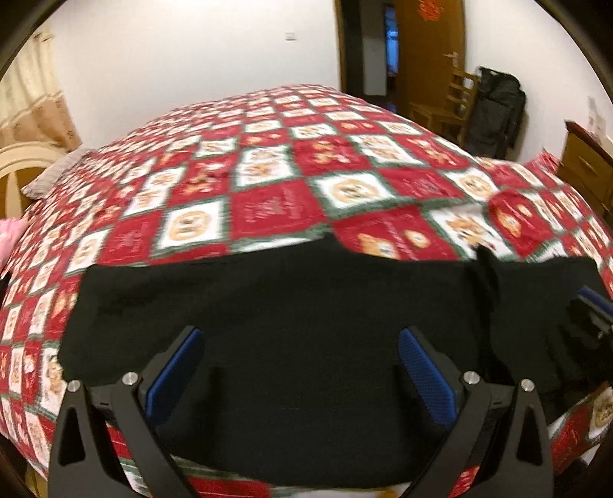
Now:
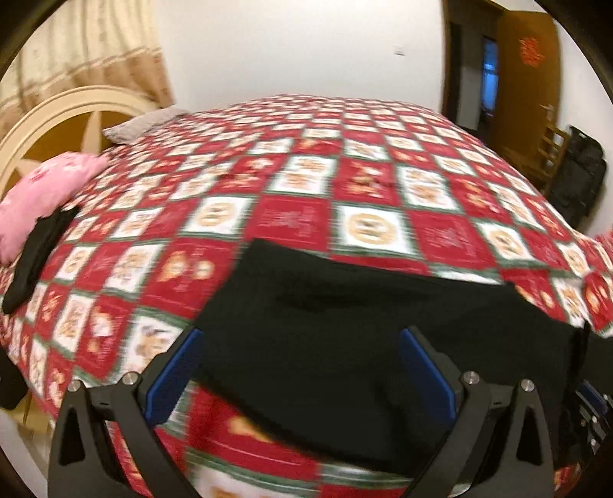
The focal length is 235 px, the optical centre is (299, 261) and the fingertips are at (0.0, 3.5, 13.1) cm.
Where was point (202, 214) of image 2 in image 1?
[78, 254]
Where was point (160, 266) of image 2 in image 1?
[53, 307]
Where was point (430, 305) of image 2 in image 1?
[212, 285]
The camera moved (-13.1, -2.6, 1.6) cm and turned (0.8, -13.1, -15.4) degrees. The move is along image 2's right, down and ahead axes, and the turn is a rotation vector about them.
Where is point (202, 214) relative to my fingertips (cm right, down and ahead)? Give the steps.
In image 1: (78, 254)
Lens distortion: too large to triangulate
Estimated depth ~ 29.0 cm
Right of the camera ~ -12.9 cm
Down from the camera ~ -6.3 cm
Offset = (right, down, depth) - fingertips = (-12.9, -6.3, 29.0) - (0.0, 3.5, 13.1) = (-12.9, -9.8, 15.9) cm
Is that point where the fingertips would close? no
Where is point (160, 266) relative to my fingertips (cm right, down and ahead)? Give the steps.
In image 1: (53, 307)
Lens distortion: too large to triangulate
Estimated depth ~ 22.6 cm
Right of the camera ~ -15.3 cm
Down from the camera ~ 0.6 cm
Offset = (right, down, depth) - fingertips = (-15.3, 0.6, 22.6) - (0.0, 3.5, 13.1) = (-15.3, -2.9, 9.5) cm
Is that point where the fingertips would close? no
